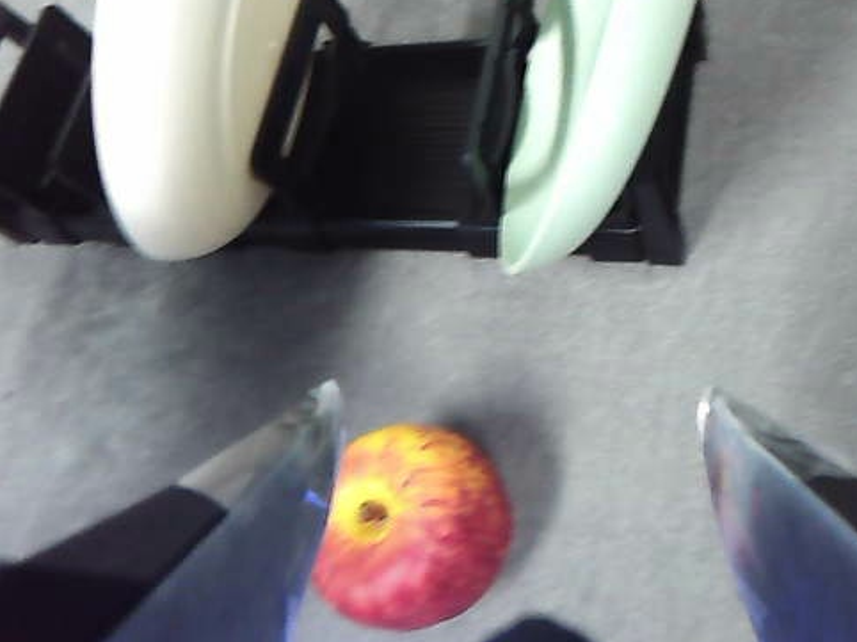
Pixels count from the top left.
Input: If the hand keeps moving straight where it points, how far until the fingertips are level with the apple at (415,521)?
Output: 11.7 centimeters in the pointing direction.
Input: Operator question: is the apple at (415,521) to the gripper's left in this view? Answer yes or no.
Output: Yes.
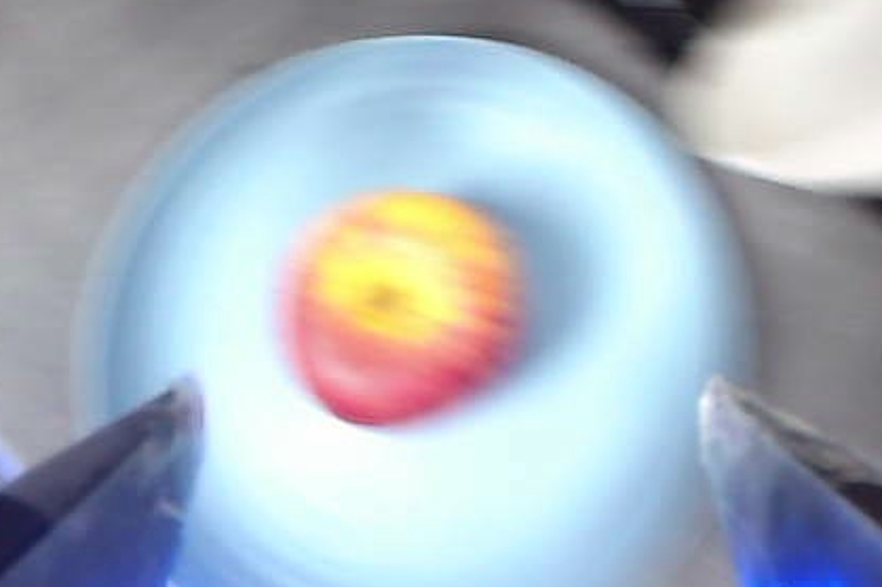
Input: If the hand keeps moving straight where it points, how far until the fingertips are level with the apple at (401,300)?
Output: 12.3 centimeters in the pointing direction.
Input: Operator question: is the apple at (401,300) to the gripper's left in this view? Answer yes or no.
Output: Yes.
